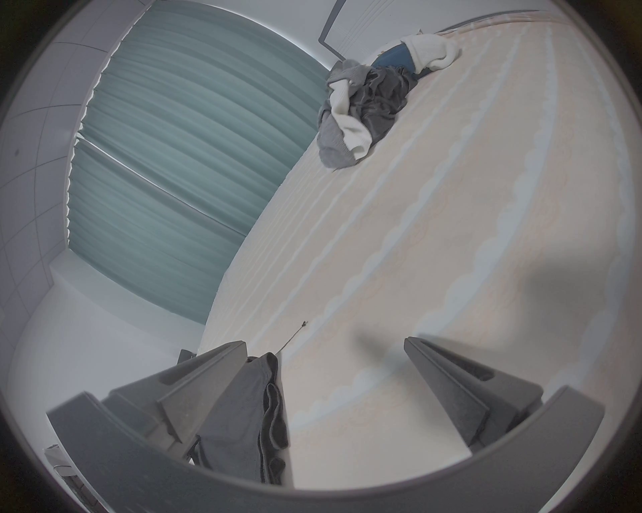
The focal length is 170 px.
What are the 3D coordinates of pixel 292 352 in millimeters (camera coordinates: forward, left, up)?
(180, 31, -108)

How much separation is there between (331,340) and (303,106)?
5.574 ft

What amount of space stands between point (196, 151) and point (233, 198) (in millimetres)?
545

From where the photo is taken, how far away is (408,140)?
0.627ft

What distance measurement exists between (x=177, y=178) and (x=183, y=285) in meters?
1.244

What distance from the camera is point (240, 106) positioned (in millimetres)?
1049

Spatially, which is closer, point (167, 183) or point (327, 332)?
point (327, 332)

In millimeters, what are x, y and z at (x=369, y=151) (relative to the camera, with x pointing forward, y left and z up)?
(265, -84, 181)

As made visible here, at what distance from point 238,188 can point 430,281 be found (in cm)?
167.0

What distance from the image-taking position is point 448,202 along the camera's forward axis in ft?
0.373

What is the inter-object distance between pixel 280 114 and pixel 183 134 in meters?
0.853

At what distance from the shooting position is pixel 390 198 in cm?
17.2

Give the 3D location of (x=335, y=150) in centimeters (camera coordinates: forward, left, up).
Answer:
(28.4, -2.6, 19.3)

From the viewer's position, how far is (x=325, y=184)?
353 mm

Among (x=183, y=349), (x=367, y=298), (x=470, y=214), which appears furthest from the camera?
(x=183, y=349)

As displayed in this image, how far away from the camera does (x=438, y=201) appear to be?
0.399ft

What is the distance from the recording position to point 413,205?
14.2cm

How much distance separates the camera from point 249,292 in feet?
1.424

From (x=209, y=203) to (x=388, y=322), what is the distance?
1.781 metres

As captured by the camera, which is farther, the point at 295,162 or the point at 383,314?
the point at 295,162

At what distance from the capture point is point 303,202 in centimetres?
42.2

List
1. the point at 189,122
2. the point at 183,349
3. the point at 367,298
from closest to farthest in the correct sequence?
the point at 367,298 → the point at 189,122 → the point at 183,349

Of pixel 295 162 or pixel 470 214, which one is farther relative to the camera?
pixel 295 162
